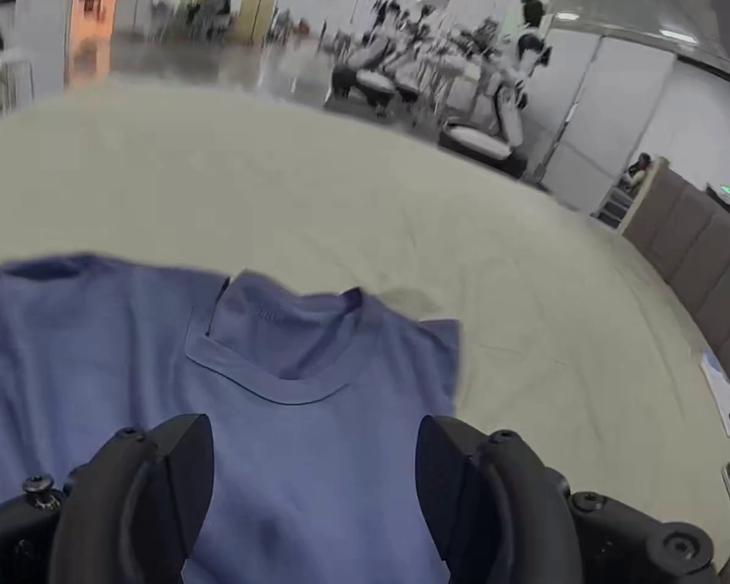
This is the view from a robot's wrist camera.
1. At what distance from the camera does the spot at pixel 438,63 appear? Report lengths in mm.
Around 3519 mm.
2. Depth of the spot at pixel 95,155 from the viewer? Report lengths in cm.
It's roughly 33.1 cm from the lens.
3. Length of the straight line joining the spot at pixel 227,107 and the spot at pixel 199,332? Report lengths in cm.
About 60.0 cm.
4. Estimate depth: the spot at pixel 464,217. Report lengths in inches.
Close to 23.9 in.
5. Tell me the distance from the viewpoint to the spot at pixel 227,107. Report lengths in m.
Roughly 0.615 m from the viewpoint.
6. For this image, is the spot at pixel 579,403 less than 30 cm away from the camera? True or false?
False
